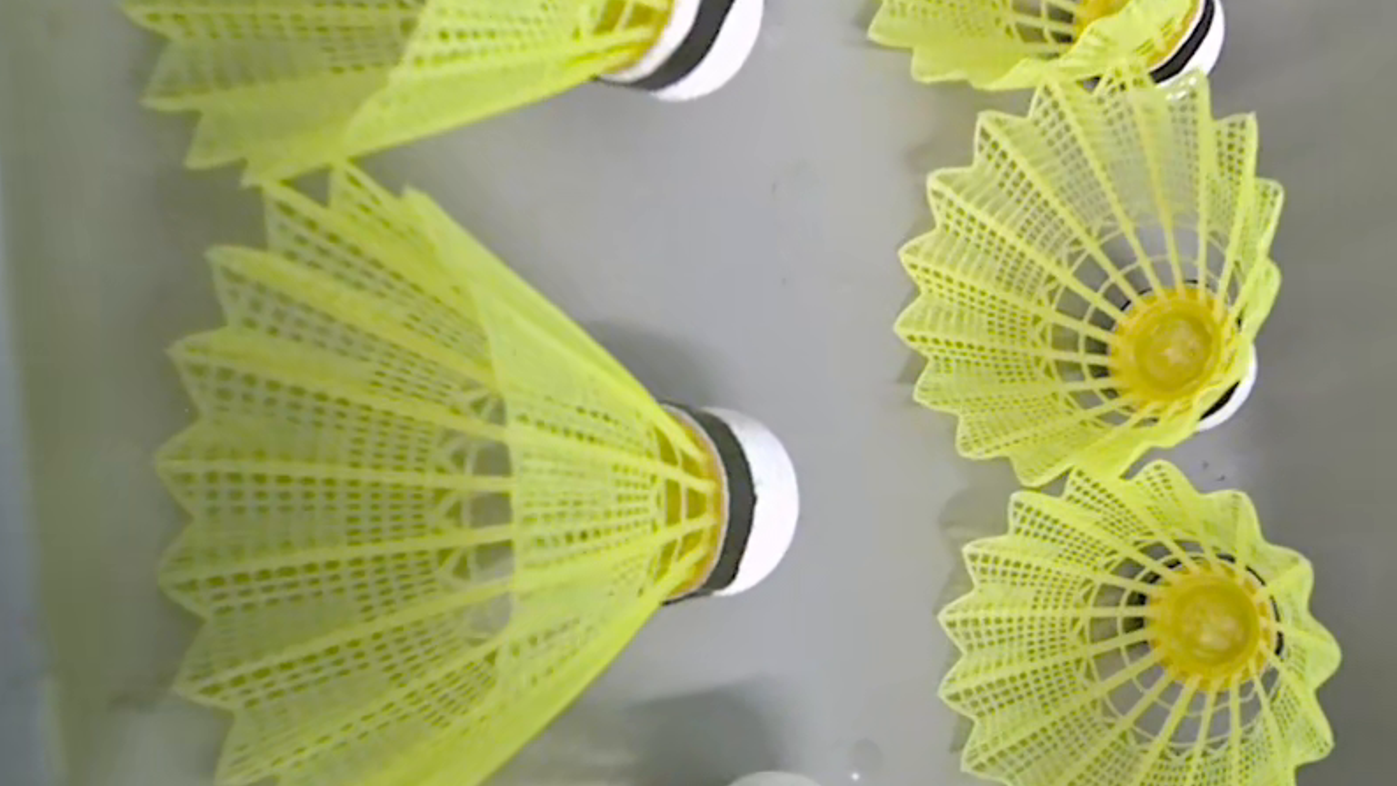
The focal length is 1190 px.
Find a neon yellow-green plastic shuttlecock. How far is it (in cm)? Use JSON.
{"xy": [1091, 266], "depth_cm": 21.2}
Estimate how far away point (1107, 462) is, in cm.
20.0
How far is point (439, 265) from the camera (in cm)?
11.3
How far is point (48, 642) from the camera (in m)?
0.083
